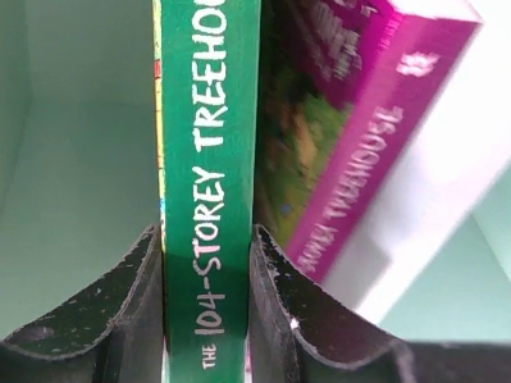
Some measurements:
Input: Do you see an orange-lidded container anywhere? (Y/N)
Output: N
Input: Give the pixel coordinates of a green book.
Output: (210, 87)
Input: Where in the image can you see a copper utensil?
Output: No copper utensil in view, so I can't say.
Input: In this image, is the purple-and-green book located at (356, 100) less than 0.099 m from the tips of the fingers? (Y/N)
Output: Y
